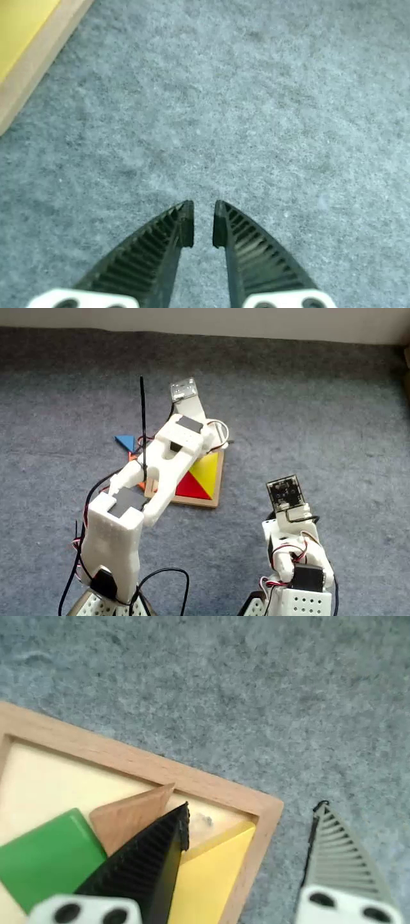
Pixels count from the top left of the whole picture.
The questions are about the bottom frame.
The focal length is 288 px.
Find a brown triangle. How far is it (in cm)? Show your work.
Pixel: (125, 816)
Opposite edges: (97, 836), (162, 786)
Apparent span = √((162 − 97)² + (836 − 786)²) = 82 px
Physical span ≈ 3.1 cm
Distance = focal length × physical span ÷ apparent span = 288 × 3.1 ÷ 82 = 10.9 cm
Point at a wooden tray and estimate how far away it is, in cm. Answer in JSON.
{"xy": [192, 784], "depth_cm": 11.7}
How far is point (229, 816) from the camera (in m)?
0.131
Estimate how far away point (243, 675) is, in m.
0.125
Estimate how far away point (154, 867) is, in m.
0.092
